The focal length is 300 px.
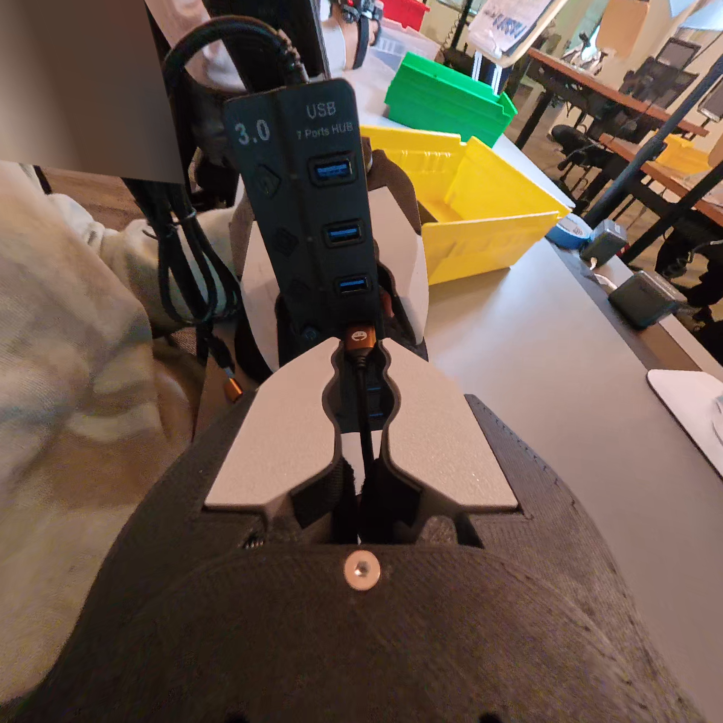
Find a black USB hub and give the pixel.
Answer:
[313, 203]

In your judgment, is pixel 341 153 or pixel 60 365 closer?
pixel 341 153

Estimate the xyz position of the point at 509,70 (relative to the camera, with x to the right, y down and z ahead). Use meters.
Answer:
(0.439, -0.861, 0.899)

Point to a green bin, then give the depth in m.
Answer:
(442, 98), 0.679 m

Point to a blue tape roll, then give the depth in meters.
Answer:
[569, 232], 0.580 meters

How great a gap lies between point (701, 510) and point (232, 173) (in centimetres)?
115.4

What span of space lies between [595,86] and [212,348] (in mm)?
2644

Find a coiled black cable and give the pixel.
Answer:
[196, 254]

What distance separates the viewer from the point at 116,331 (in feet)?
0.61

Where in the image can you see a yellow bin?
(489, 219)

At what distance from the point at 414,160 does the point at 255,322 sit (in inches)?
17.58

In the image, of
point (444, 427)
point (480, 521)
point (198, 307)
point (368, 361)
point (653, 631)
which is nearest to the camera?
point (480, 521)

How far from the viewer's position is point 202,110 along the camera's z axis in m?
0.75

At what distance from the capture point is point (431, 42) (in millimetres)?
1013

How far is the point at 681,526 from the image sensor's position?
0.948 feet

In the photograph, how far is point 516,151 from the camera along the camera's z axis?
89.8cm

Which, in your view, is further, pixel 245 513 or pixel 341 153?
pixel 341 153

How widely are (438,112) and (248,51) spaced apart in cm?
75.4

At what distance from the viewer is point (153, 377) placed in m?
0.20

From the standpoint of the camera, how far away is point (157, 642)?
4.2 centimetres

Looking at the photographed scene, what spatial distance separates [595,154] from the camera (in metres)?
2.17

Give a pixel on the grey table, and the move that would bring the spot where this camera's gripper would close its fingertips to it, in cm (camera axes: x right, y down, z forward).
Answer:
(528, 352), offset (20.9, -0.3, 23.5)

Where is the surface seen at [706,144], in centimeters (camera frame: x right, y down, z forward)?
(294.9, -185.0, 258.9)
